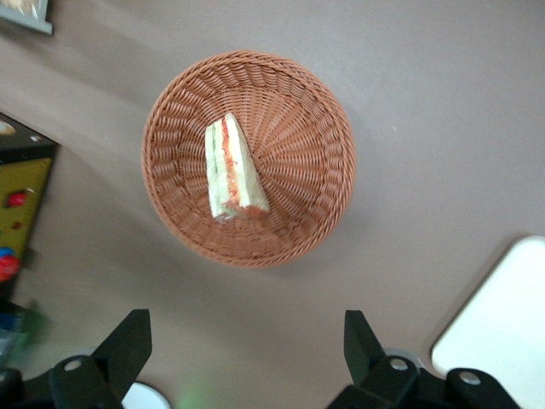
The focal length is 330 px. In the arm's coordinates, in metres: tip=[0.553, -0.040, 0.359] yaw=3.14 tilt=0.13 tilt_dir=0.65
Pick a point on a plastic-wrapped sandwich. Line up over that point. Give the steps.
Plastic-wrapped sandwich: at (235, 189)
Going straight down, the gripper lands at: (289, 188)
Offset right in the image ≈ -0.058 m
Offset up in the image ≈ 0.017 m
Image right, in the arm's axes = (cos(yaw), sin(yaw)) = (cos(3.14), sin(3.14)) = (-1.000, 0.002)
Image up, in the arm's axes = (-sin(yaw), cos(yaw)) = (-0.002, -1.000)
Move = offset right × image right + offset up × image up = -0.058 × (-1.000, 0.002) + 0.017 × (-0.002, -1.000) = (0.058, -0.017) m
Target = tip + move = (0.553, -0.040) + (0.058, -0.017) = (0.611, -0.057) m
Distance to move = √(0.058² + (-0.017)²) = 0.060 m
Lined up before moving (within 0.02 m)? 0.060 ≥ 0.02, so no
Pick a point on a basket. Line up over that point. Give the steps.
Basket: at (294, 123)
Going straight down, the gripper lands at: (289, 188)
Offset right in the image ≈ 0.008 m
Offset up in the image ≈ 0.093 m
Image right, in the arm's axes = (cos(yaw), sin(yaw)) = (cos(3.14), sin(3.14)) = (-1.000, 0.002)
Image up, in the arm's axes = (-sin(yaw), cos(yaw)) = (-0.002, -1.000)
Move = offset right × image right + offset up × image up = 0.008 × (-1.000, 0.002) + 0.093 × (-0.002, -1.000) = (-0.008, -0.093) m
Target = tip + move = (0.553, -0.040) + (-0.008, -0.093) = (0.545, -0.133) m
Distance to move = √((-0.008)² + (-0.093)²) = 0.093 m
Lined up before moving (within 0.02 m)? 0.093 ≥ 0.02, so no
